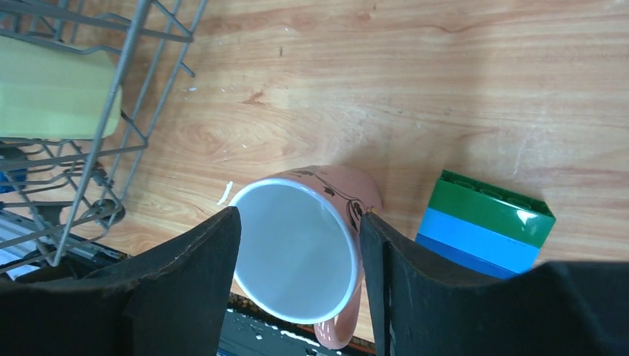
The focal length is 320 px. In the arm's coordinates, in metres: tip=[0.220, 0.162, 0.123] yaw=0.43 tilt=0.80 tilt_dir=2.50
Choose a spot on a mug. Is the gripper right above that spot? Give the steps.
Mug: at (302, 207)
Going straight down, the gripper lands at: (361, 178)
Error right in the image ≈ -0.025 m
Error up in the image ≈ -0.014 m
Image right, in the arm's axes = (cos(yaw), sin(yaw)) = (cos(0.43), sin(0.43)) = (0.909, 0.417)
Image up, in the arm's axes = (-sin(yaw), cos(yaw)) = (-0.417, 0.909)
Move = error right × image right + error up × image up = -0.025 × (0.909, 0.417) + (-0.014) × (-0.417, 0.909) = (-0.017, -0.023) m
Target = tip + move = (0.220, 0.162) + (-0.017, -0.023) = (0.203, 0.139) m
Length of the move = √((-0.017)² + (-0.023)²) = 0.029 m
Lined up (within 0.02 m)? 0.029 ≥ 0.02, so no
